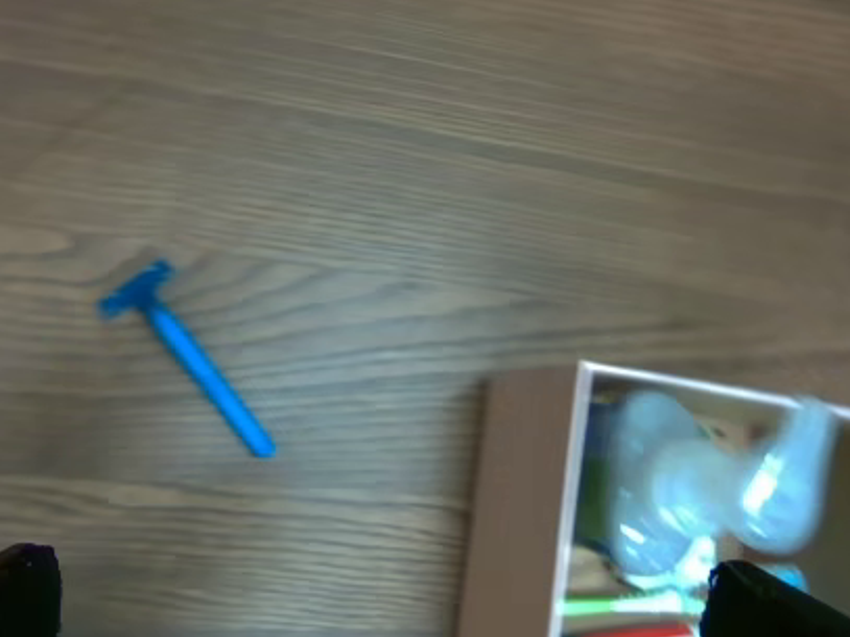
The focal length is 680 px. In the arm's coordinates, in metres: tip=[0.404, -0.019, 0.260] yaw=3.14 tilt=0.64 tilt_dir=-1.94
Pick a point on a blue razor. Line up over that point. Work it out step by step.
Blue razor: pixel (136, 293)
Where the gripper would land: (241, 477)
Offset right in the image ~ -0.056 m
Offset up in the image ~ 0.092 m
Image right, in the arm's axes = (cos(yaw), sin(yaw)) = (cos(3.14), sin(3.14)) = (-1.000, 0.002)
Image up, in the arm's axes = (-sin(yaw), cos(yaw)) = (-0.002, -1.000)
Move = offset right * image right + offset up * image up = -0.056 * (-1.000, 0.002) + 0.092 * (-0.002, -1.000) = (0.056, -0.092) m
Target = tip + move = (0.404, -0.019) + (0.056, -0.092) = (0.460, -0.111) m
Length of the move = sqrt(0.056**2 + (-0.092)**2) = 0.108 m
Lined up before moving (within 0.02 m)? 0.108 >= 0.02, so no
